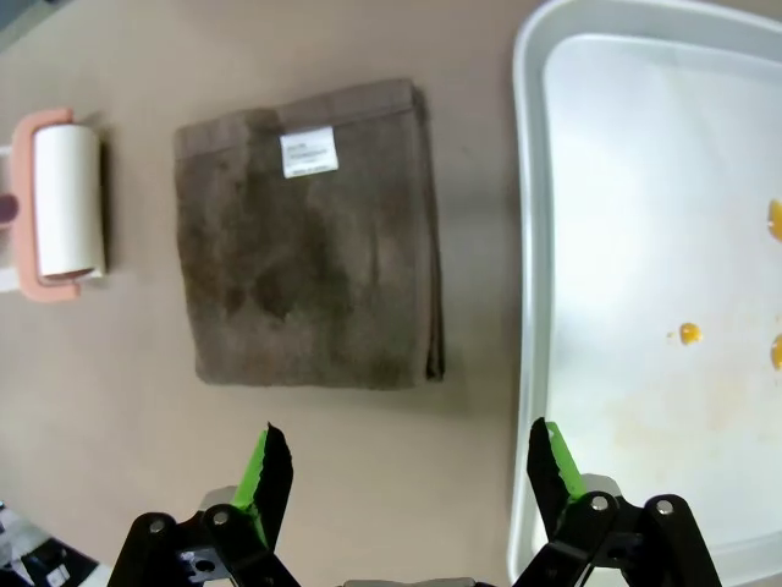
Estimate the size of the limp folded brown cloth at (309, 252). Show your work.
Physical size ≈ 15.9 cm
Endpoints: (294, 103), (323, 385)
Apparent size = sqrt((323 - 294)^2 + (385 - 103)^2) = 283 px
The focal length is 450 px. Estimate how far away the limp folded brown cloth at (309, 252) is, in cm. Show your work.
Depth = focal length * physical size / apparent size = 450 * 15.9 / 283 = 25.3 cm
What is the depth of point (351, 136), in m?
0.220
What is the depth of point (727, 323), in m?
0.202
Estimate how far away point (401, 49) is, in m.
0.222
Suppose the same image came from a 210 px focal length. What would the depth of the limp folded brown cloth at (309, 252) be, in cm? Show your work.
Depth = focal length * physical size / apparent size = 210 * 15.9 / 283 = 11.8 cm
